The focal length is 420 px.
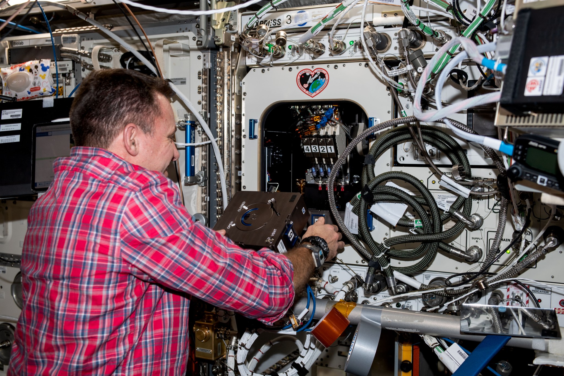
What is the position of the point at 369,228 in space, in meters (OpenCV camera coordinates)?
(0.52, 0.24, 2.48)

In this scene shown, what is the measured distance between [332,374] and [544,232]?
65.6 inches

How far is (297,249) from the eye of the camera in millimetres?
1905

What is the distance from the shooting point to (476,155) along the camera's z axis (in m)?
2.20

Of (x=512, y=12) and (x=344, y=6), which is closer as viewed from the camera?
(x=512, y=12)

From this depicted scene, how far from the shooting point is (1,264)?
10.3 feet

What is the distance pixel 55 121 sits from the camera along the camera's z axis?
2621 millimetres

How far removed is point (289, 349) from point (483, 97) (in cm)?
236

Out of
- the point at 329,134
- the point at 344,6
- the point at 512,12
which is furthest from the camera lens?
the point at 329,134

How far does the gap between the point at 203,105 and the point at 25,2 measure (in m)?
1.18

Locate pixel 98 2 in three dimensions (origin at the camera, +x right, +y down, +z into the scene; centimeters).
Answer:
(-116, -117, 264)

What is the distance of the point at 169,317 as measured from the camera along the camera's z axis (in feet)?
5.49

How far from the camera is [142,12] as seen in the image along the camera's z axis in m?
2.79

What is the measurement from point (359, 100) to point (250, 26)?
29.9 inches

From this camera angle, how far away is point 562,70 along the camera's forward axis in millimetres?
989

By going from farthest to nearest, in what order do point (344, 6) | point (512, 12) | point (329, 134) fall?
1. point (329, 134)
2. point (344, 6)
3. point (512, 12)

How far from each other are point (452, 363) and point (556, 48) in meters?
1.55

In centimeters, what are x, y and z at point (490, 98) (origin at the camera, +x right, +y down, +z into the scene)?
(58, -25, 117)

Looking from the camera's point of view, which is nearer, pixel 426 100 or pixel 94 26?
pixel 426 100

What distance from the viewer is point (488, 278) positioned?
2.14 metres

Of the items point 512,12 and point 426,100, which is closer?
point 512,12

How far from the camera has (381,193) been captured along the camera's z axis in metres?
2.37

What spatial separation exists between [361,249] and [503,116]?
1322 mm
